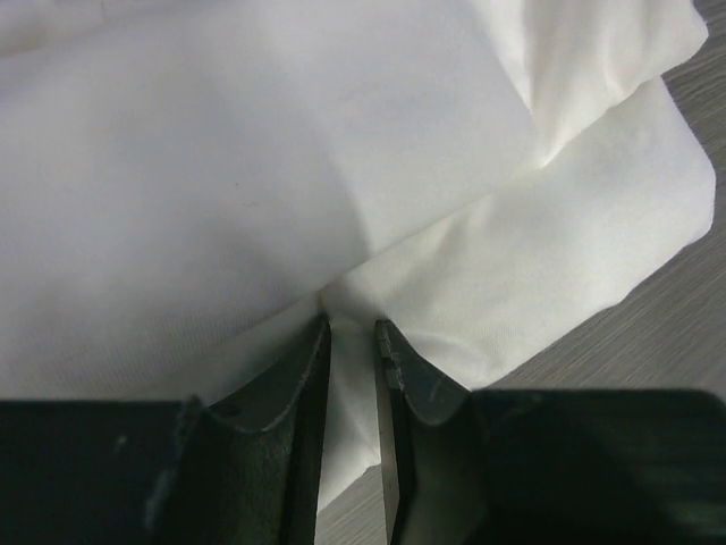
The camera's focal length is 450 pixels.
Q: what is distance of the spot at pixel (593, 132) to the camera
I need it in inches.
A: Approximately 6.3 in
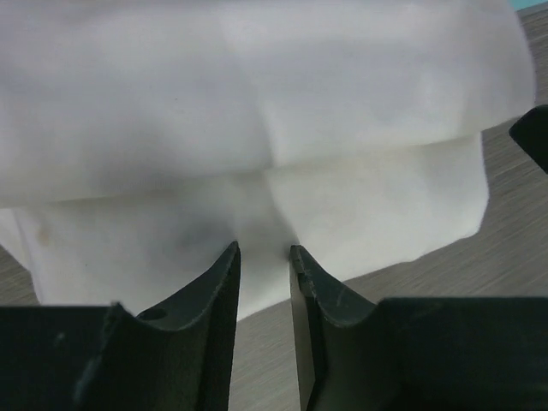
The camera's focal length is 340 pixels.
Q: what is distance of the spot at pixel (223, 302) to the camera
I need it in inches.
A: Approximately 3.5 in
